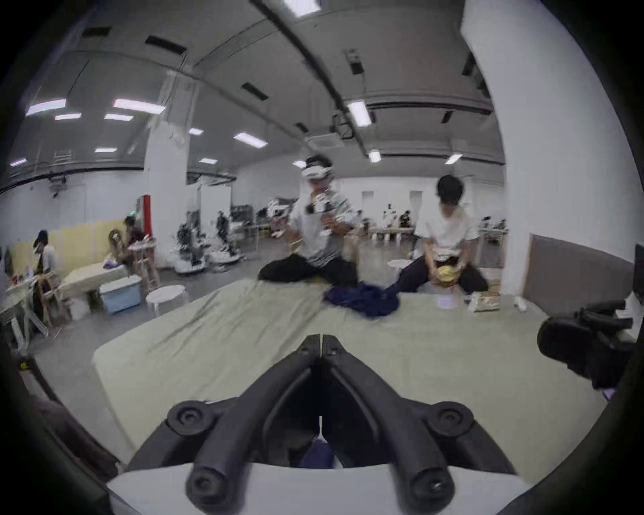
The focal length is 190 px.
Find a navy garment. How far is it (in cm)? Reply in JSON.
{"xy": [372, 301], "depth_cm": 78.7}
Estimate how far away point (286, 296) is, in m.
1.006
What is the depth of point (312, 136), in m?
4.901
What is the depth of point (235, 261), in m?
4.002
